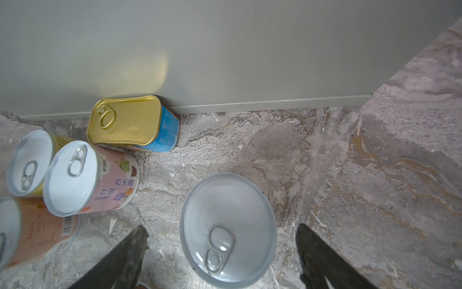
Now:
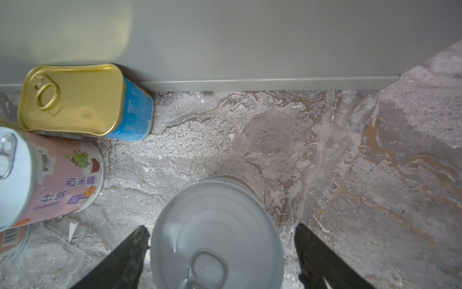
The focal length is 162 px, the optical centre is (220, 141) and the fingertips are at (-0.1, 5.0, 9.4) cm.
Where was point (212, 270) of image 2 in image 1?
[224, 239]
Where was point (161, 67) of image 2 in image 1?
[187, 96]
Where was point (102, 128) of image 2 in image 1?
[144, 140]
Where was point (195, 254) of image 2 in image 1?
[211, 228]
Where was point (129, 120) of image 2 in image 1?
[162, 135]
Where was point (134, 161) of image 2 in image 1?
[163, 168]
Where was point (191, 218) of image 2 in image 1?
[207, 204]
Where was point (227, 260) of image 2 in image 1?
[235, 232]
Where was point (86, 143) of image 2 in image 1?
[127, 154]
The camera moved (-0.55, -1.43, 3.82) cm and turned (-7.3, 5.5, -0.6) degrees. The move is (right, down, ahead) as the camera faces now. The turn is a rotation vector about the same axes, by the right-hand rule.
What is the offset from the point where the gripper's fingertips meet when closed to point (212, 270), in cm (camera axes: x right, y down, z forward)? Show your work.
Match in image 1: (224, 239)
Lens distortion: small
Corrected for the turn = (224, 239) rotated by (7.3, -5.5, 0.6) degrees = (208, 213)
Shift in y = 213 - 270 = -57 px
Pixels from centre = 213 - 141 = 72 px
Depth = (focal length * move down - pixels from centre * move ahead) / shift = (162 * (-1.43) - 72 * 3.82) / (-57) = (-231.66 - 275.04) / (-57) = -506.7 / (-57) = 8.9 cm
Right of the camera ~ -0.4 cm
Down from the camera ~ 6.7 cm
From the fingertips = (right, down, depth) - fingertips = (-0.4, 6.7, 8.9) - (-0.1, 5.0, 9.4) = (-0.3, 1.7, -0.5) cm
Between the fingers? maybe
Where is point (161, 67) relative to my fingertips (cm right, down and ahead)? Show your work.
Match in image 1: (187, 96)
Lens distortion: small
Corrected for the turn = (187, 96) rotated by (7.3, -5.5, 0.6) degrees = (169, 71)
Shift in x = 169 - 161 = 8 px, too small to triangulate
Depth ~ 13.2 cm
Right of the camera ~ -4.8 cm
Down from the camera ~ -5.6 cm
From the fingertips = (right, down, depth) - fingertips = (-4.8, -5.6, 13.2) - (-0.1, 5.0, 9.4) = (-4.7, -10.6, 3.8) cm
Between the fingers? no
